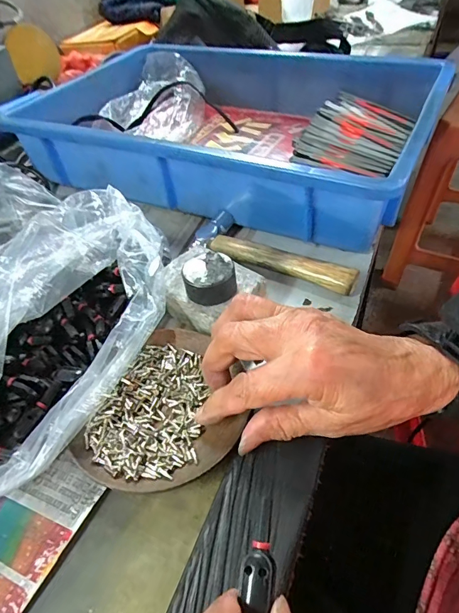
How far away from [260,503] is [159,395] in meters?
0.095

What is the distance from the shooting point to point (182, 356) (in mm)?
287

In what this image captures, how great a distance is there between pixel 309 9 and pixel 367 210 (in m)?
0.563

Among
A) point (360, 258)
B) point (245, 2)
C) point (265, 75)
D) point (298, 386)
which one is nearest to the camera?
point (298, 386)

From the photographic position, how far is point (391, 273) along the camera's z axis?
1.240 metres

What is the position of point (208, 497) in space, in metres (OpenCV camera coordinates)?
(-0.012, 0.108, 0.226)

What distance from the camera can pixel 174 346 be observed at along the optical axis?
29.4 cm

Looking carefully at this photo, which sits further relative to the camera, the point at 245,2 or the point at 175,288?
the point at 245,2

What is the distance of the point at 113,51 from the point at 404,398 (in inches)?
29.80

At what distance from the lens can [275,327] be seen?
0.222m

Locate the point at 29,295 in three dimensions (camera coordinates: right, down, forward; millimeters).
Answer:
(-144, -7, 300)

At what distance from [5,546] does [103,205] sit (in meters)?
0.239

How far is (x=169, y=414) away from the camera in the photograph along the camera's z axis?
0.259m

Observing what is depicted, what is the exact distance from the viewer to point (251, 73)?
1.865 ft

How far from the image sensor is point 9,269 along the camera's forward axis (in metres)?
0.288

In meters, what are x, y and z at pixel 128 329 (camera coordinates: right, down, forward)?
(-0.067, 0.016, 0.274)

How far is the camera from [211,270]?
0.958 ft

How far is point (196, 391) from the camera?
26.5 cm

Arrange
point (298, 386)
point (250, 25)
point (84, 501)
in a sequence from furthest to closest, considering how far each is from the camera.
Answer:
1. point (250, 25)
2. point (84, 501)
3. point (298, 386)

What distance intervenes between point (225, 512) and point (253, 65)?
55.6cm

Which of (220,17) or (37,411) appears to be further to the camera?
(220,17)

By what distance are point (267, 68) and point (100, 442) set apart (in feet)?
1.703

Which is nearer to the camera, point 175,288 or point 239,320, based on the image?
point 239,320
